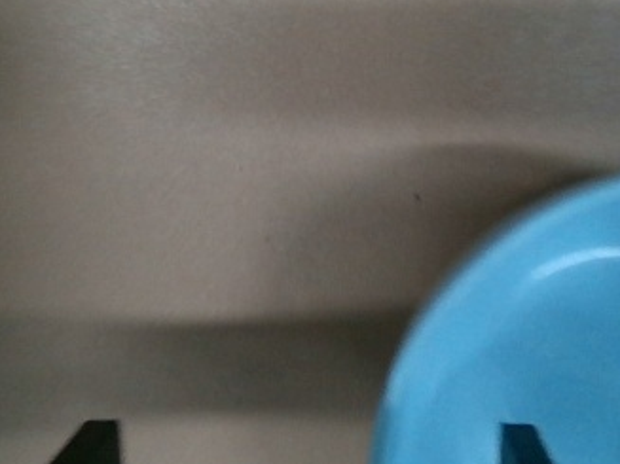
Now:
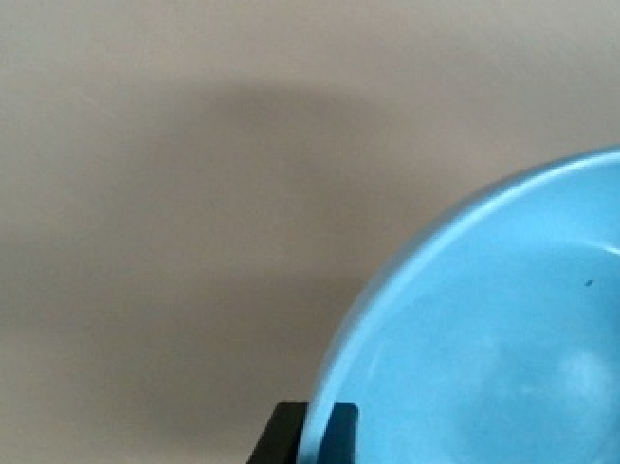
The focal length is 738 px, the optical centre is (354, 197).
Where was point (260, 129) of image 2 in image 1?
out of view
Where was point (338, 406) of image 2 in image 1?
on the gripper
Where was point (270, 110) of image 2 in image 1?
out of view
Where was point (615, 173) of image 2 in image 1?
moved
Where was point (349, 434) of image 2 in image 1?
on the gripper
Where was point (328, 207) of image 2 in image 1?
out of view
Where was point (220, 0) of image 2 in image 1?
out of view
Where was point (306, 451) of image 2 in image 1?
on the gripper
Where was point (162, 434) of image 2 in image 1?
out of view
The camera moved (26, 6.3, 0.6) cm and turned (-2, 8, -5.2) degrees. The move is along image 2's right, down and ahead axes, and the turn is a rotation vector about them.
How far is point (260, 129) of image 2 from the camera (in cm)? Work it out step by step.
In image 1: out of view, so can't triangulate
Depth by eye ≈ 24.3 cm
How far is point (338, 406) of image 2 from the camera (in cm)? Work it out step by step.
In image 1: it moves with the camera, so can't triangulate
Depth by eye ≈ 15.7 cm
